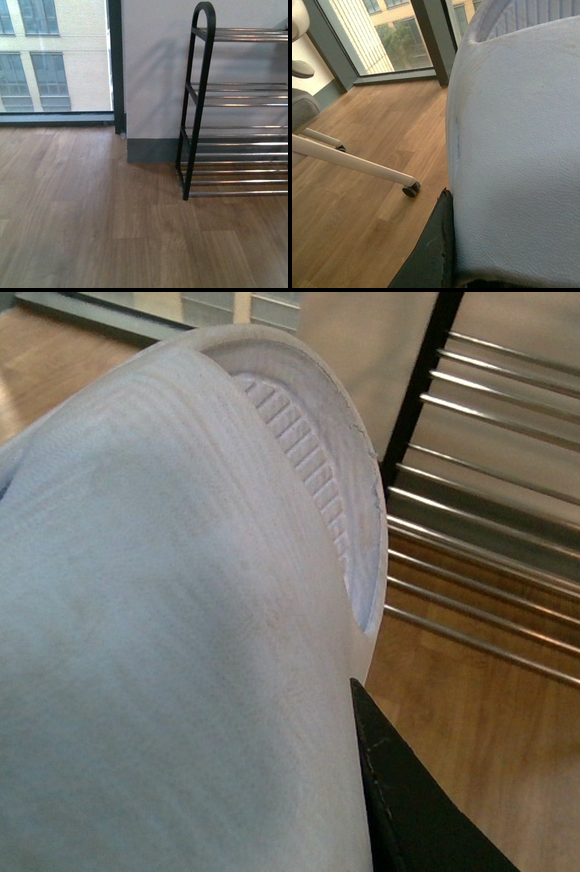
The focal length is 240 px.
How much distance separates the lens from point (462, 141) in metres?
0.073

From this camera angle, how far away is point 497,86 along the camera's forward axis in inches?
2.82

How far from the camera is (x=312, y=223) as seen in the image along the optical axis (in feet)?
2.774

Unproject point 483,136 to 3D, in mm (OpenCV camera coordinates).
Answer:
(13, -2, 69)

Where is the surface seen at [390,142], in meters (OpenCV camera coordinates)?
(-0.201, -0.006, 1.061)

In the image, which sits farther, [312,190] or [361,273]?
[312,190]

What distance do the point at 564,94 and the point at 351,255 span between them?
77.3 centimetres

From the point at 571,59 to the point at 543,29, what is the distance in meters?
0.016

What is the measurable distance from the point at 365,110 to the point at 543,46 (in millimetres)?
1421

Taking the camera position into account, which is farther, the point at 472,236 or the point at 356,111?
the point at 356,111

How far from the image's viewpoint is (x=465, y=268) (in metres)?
0.065

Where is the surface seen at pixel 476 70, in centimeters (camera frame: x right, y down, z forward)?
(1.4, -2.4, 7.9)

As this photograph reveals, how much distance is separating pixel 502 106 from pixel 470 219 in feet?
0.108

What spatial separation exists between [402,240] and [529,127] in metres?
0.687

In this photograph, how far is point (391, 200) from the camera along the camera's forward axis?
80.3 cm

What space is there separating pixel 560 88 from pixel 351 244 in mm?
791

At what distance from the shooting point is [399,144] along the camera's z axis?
3.357 ft

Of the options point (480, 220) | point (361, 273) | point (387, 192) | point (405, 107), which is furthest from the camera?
point (405, 107)

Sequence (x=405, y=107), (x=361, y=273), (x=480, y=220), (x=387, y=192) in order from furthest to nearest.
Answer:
(x=405, y=107)
(x=387, y=192)
(x=361, y=273)
(x=480, y=220)

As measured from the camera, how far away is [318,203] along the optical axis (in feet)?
2.997

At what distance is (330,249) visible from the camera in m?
0.733

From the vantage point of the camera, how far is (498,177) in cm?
6.4
